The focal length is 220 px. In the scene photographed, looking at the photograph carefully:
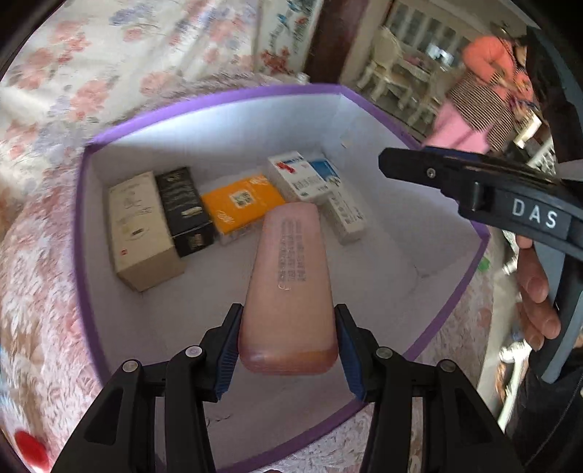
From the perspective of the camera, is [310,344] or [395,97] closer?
[310,344]

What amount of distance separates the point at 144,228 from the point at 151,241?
1.4cm

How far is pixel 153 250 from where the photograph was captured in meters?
0.149

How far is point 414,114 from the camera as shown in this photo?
2.128 meters

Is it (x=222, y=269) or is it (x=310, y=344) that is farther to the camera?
(x=222, y=269)

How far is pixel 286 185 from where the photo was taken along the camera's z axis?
0.220m

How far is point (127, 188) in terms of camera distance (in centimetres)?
16.6

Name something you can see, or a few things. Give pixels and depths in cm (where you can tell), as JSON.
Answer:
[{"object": "open purple box", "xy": [82, 255]}, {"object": "orange pack", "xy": [242, 206], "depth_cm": 21.0}]

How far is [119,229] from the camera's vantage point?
0.148 m

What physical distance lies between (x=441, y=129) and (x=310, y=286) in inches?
54.43

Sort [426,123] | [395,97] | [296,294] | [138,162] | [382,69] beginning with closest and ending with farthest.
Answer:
1. [296,294]
2. [138,162]
3. [382,69]
4. [426,123]
5. [395,97]

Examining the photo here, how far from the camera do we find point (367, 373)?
0.220 feet

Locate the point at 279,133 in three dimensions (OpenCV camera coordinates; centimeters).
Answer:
(-1.0, -14.0, 24.1)

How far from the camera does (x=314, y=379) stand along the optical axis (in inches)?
6.96

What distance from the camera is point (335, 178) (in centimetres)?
25.8

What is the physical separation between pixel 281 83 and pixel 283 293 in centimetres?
54.5

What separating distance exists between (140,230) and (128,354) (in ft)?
0.325

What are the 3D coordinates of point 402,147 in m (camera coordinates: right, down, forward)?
(0.124, -0.113, 0.202)
